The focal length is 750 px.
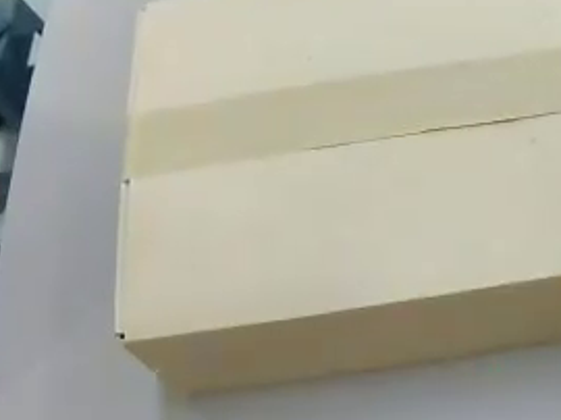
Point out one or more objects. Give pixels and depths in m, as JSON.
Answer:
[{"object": "box", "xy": [433, 148], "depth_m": 0.404}]

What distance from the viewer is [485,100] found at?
412 millimetres

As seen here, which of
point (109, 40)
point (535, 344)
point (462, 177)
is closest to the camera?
point (462, 177)

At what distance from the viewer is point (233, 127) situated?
1.442 ft

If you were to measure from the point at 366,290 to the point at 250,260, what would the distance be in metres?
0.064

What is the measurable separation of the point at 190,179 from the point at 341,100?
0.098 meters

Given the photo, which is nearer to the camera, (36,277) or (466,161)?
(466,161)

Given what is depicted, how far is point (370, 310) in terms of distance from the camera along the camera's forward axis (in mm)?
372

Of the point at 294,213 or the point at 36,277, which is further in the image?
the point at 36,277

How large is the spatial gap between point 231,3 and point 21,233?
0.242 metres

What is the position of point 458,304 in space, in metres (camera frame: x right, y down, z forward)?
(0.090, 0.048, 0.372)

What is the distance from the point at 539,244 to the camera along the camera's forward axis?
36.3 centimetres

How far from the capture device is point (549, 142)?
0.389 m

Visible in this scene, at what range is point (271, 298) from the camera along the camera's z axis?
1.252 feet

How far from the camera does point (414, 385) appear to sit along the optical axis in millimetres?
443

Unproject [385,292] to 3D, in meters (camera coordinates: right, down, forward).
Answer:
(0.052, 0.041, 0.369)

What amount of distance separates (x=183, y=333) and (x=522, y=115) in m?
0.219

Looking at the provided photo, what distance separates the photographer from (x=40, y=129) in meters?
0.624
